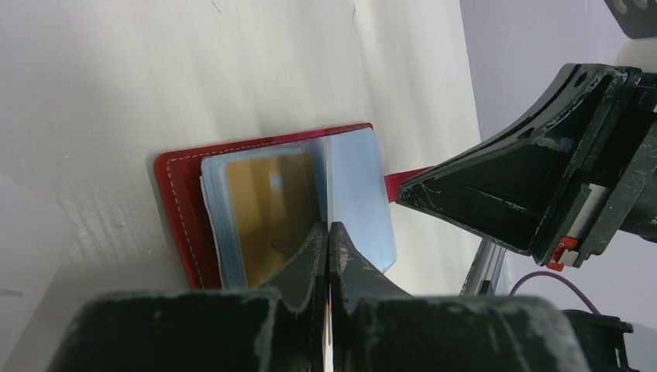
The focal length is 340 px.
[request] Check if the yellow-orange card @ <267, 206> is closer to camera than pixel <572, 74>. Reply YES or NO.
[reply] YES
[request] What's the camera depth reading for pixel <496, 129>? Answer in mm.
[reply] Pixel <496, 129> is at a depth of 613 mm.
[request] In this picture, how far from the camera is pixel <185, 29>? Answer in mm.
[reply] The camera sees pixel <185, 29> at a depth of 128 mm.
